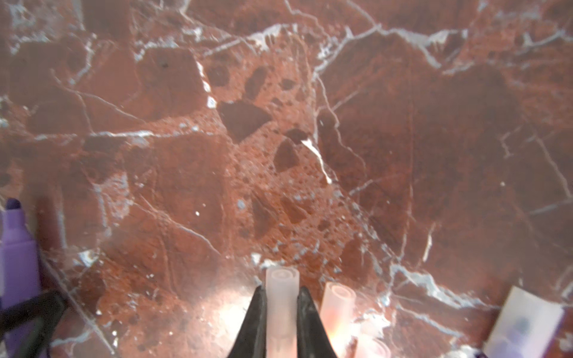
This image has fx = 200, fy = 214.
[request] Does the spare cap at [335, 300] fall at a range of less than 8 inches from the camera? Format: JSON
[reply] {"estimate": true}
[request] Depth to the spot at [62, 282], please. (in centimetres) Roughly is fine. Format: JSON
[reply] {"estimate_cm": 13}
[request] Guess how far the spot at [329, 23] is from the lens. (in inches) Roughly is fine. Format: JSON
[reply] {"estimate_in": 4}
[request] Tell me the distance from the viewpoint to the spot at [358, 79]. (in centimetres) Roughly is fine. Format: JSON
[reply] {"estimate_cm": 11}
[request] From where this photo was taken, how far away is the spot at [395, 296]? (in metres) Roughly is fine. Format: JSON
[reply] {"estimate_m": 0.11}
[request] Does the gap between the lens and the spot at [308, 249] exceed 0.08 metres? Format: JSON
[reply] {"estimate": true}
